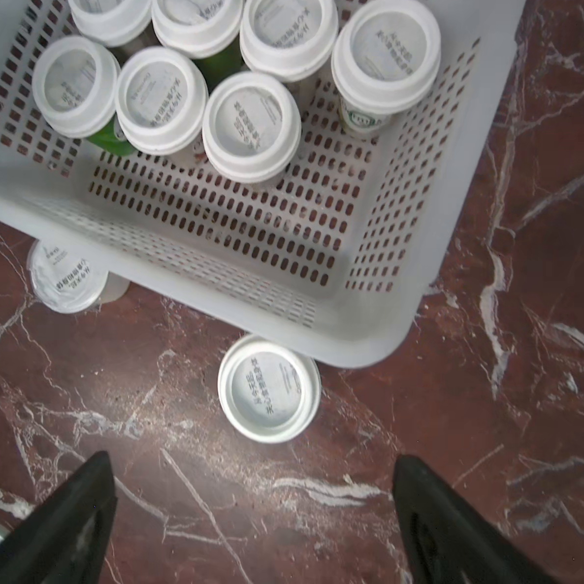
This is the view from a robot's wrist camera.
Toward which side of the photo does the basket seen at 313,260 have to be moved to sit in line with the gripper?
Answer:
Left
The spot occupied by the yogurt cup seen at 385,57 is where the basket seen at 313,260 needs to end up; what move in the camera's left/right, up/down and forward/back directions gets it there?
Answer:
Right 3.7 cm / up 12.6 cm / back 7.0 cm
